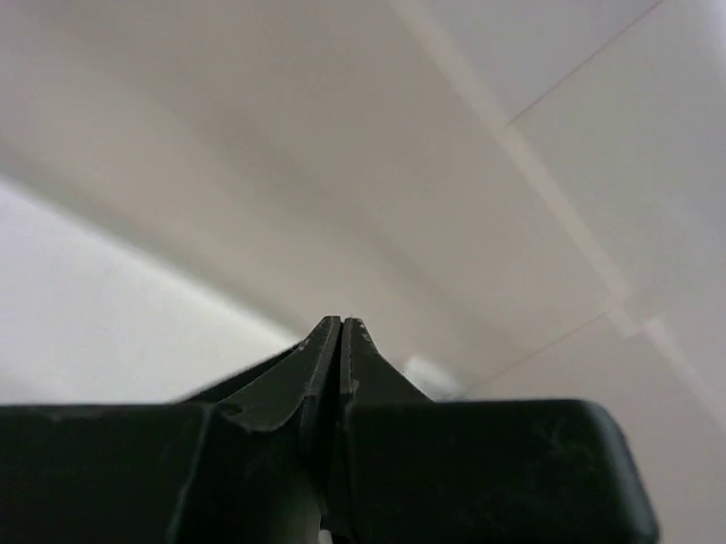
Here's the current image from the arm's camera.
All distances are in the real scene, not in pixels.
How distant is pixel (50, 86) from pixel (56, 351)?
about 34.3 centimetres

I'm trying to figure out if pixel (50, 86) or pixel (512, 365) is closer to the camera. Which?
pixel (50, 86)

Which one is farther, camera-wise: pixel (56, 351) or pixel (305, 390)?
pixel (56, 351)

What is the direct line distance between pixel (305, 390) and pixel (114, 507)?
about 5.6 centimetres

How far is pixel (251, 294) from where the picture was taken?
about 83.9 centimetres

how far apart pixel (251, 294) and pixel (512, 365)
about 64.3 centimetres

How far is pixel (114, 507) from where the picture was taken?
about 2.9 centimetres

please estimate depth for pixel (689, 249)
about 84.6 centimetres

